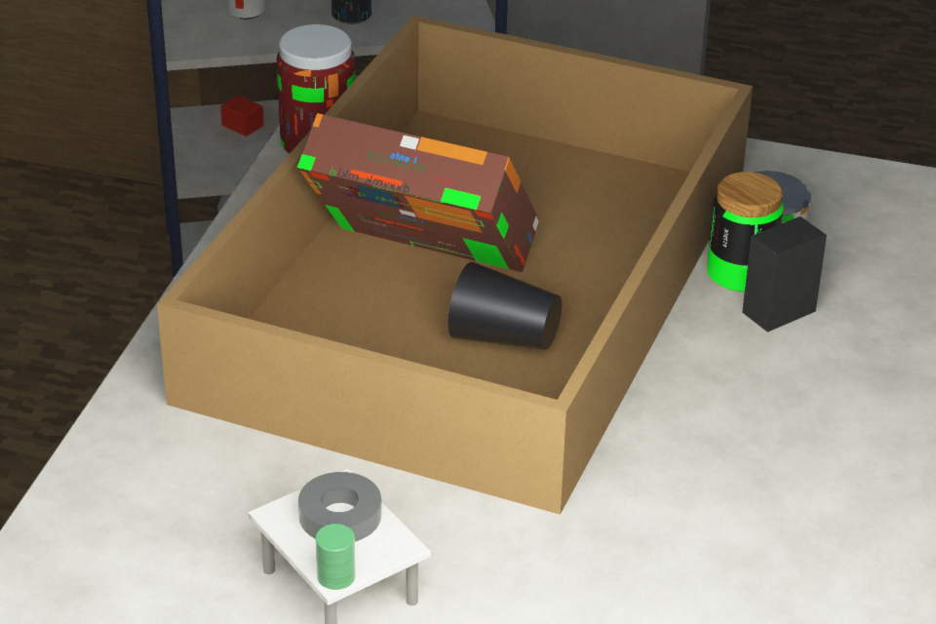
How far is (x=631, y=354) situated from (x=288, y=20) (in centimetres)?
156.4

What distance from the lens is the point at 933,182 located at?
2295mm

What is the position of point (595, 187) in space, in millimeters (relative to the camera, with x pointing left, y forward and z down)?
(-141, 2272, -137)

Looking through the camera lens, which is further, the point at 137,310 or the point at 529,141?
the point at 137,310

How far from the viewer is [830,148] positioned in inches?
158.74

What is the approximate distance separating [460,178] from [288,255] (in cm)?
23.0

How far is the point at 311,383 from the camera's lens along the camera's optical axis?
1874 millimetres

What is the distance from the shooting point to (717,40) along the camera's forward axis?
4.37 meters

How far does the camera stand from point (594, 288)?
212.0 centimetres

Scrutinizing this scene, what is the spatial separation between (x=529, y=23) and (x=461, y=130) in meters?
1.36

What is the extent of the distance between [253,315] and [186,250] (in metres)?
1.65

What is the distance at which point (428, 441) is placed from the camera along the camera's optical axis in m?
1.86

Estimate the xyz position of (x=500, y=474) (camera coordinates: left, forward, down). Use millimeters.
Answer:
(-29, 1847, 146)

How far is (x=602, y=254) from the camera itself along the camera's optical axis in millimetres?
2168

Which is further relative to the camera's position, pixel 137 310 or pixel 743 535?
pixel 137 310

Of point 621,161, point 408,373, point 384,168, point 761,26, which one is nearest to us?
point 408,373

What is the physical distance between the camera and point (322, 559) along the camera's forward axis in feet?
5.44
